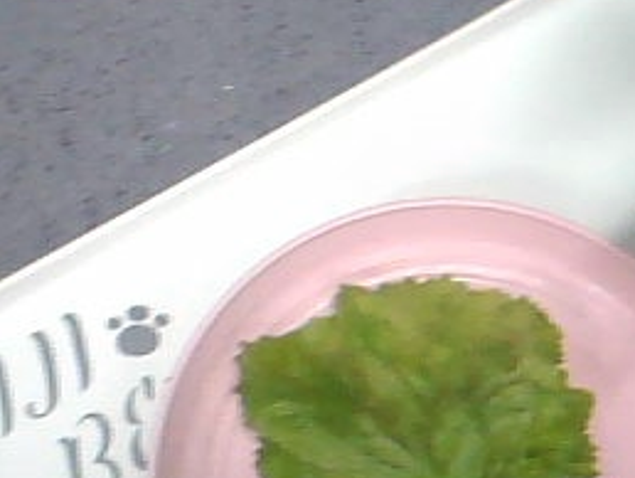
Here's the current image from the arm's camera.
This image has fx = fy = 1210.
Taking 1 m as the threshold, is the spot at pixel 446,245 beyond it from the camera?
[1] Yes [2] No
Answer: 2
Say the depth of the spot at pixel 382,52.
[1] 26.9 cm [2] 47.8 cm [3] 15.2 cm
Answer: 2
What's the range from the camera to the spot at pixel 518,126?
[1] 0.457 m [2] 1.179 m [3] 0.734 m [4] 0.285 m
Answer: 1
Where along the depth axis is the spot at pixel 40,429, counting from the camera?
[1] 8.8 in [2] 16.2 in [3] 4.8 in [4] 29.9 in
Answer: 2
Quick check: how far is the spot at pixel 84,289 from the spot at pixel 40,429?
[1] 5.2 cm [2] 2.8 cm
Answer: 1
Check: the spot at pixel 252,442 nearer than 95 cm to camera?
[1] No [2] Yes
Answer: 2
